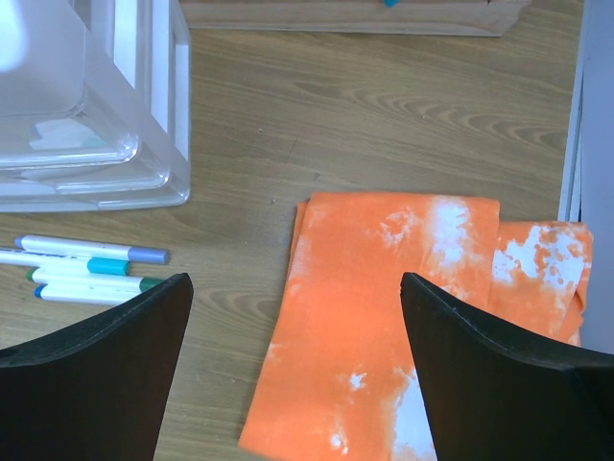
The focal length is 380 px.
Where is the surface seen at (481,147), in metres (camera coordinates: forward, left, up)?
(0.372, -0.170, 0.084)

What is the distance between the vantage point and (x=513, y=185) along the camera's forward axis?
0.371 metres

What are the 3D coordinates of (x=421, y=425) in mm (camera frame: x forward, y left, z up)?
(305, -91, -158)

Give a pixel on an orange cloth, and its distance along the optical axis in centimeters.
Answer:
(384,317), 31.5 centimeters

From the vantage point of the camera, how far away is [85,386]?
0.080 metres

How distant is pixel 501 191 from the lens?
36.9cm

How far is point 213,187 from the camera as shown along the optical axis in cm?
34.1

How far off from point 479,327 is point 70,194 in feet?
0.906

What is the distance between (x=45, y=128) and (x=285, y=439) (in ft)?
0.903

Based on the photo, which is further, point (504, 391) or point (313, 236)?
point (313, 236)

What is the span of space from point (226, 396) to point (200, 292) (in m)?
0.092

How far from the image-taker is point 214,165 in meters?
0.343

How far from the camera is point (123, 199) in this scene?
0.995ft

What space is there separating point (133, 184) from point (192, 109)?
0.393ft

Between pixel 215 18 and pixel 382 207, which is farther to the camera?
pixel 215 18

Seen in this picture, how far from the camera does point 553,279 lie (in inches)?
12.44

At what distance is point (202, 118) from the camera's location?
0.347 m

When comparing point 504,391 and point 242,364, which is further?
point 242,364
